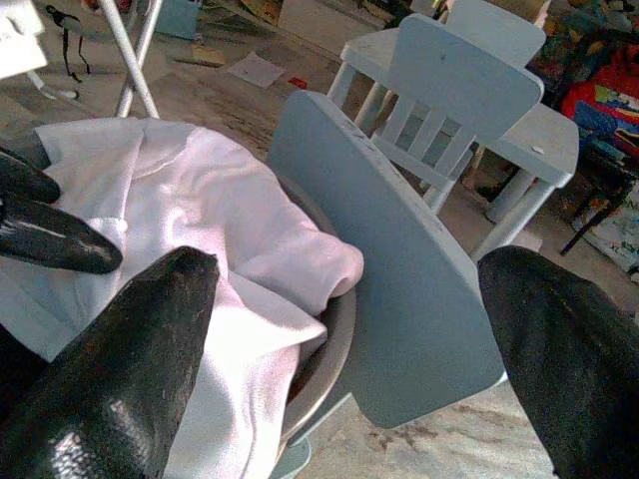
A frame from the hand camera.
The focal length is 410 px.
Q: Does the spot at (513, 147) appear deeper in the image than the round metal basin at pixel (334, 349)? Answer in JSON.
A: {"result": true}
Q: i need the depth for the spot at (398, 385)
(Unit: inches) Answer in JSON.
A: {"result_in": 13.8}
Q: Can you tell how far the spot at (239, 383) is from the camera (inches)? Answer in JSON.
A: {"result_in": 8.5}
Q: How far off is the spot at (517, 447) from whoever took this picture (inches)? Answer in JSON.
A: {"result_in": 37.3}
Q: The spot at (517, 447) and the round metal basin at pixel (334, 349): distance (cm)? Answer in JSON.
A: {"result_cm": 89.6}
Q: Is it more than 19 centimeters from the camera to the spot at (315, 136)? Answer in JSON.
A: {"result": true}
